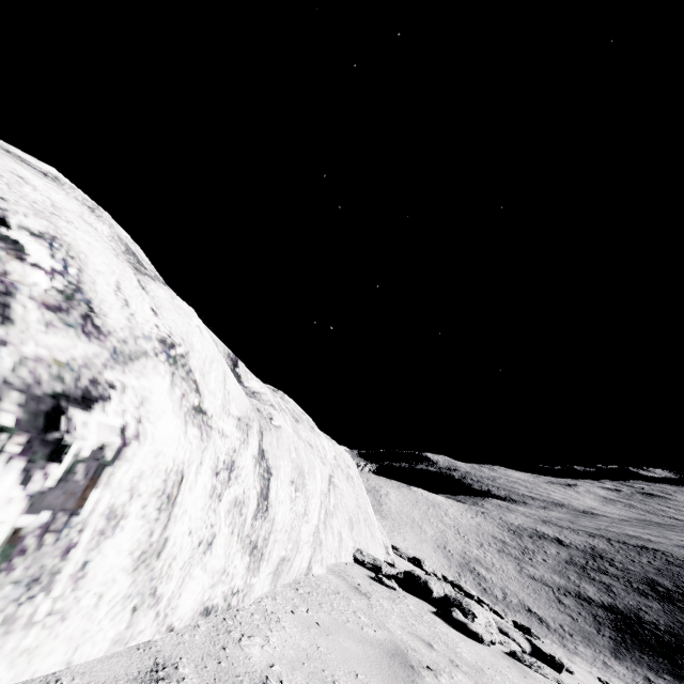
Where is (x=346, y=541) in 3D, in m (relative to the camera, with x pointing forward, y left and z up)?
(8.36, -0.12, -4.87)

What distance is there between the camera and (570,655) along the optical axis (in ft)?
125

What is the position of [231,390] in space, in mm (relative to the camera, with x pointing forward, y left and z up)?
(3135, 1014, -446)

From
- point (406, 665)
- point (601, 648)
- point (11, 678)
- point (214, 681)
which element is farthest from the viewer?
point (601, 648)

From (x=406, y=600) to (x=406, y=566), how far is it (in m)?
8.67

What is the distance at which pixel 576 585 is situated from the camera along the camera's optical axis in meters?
57.4

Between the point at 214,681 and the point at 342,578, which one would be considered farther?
the point at 342,578

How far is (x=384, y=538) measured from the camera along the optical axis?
1361 cm

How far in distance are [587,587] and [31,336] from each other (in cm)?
8092

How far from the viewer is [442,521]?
7412cm

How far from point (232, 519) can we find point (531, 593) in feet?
225

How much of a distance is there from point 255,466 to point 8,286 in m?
2.41

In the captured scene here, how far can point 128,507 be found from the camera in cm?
182

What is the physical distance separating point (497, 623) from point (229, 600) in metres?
9.18

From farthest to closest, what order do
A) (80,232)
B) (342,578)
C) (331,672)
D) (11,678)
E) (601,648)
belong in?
(601,648), (342,578), (331,672), (80,232), (11,678)

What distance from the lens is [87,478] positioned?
63.1 inches

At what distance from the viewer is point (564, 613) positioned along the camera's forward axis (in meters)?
48.6

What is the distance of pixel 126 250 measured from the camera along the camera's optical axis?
3.48m

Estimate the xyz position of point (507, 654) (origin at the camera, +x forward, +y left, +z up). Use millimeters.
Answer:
(6633, -3202, -6063)

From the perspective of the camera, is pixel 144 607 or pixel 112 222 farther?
pixel 112 222

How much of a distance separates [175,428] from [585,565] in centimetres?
9003

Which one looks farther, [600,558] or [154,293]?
[600,558]

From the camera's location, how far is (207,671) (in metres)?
2.07
